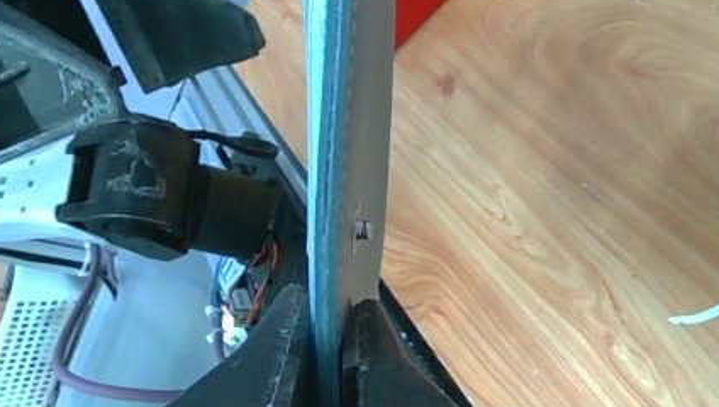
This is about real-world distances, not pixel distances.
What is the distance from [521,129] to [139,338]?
522 millimetres

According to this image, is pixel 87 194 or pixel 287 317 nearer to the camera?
pixel 287 317

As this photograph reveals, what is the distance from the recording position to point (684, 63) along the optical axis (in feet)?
0.99

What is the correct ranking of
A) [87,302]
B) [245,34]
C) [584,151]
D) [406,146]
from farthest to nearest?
[87,302]
[406,146]
[584,151]
[245,34]

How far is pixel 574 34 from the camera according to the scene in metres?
0.35

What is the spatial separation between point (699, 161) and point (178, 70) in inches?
8.15

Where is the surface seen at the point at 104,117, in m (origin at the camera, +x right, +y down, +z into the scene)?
(-0.075, -0.025, 0.215)

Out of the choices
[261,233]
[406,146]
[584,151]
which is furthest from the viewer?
[261,233]

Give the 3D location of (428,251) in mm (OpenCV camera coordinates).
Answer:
(38, 27, 407)

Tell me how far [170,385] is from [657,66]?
1.676 ft

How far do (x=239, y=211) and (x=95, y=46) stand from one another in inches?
8.67

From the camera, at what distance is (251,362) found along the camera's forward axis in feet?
0.35

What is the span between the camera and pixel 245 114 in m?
0.66

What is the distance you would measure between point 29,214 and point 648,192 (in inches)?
15.12

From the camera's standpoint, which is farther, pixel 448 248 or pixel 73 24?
pixel 448 248

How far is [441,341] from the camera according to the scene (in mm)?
381

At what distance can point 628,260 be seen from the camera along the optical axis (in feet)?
0.99

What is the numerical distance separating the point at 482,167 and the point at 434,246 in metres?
0.05

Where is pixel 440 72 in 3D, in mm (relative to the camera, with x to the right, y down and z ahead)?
(48, -78, 437)

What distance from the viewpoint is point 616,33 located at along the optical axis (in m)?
0.33

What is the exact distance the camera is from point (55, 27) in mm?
289

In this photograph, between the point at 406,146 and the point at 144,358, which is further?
the point at 144,358

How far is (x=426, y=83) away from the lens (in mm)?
445
